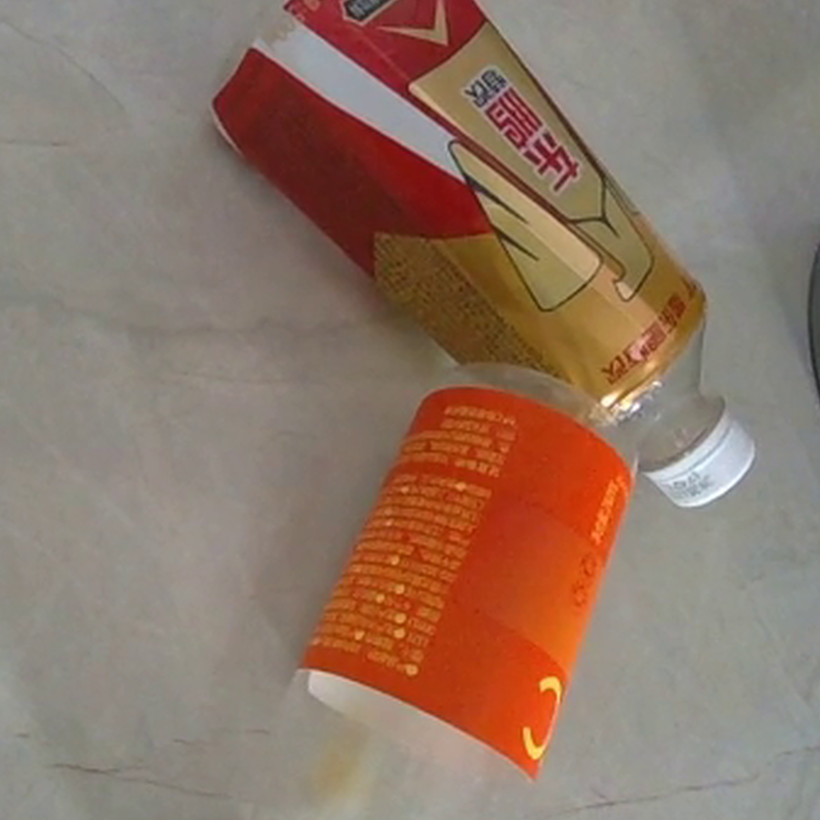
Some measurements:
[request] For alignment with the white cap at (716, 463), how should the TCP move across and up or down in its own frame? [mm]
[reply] right 104 mm, down 79 mm
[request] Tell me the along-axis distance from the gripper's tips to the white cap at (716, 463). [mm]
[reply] 158 mm
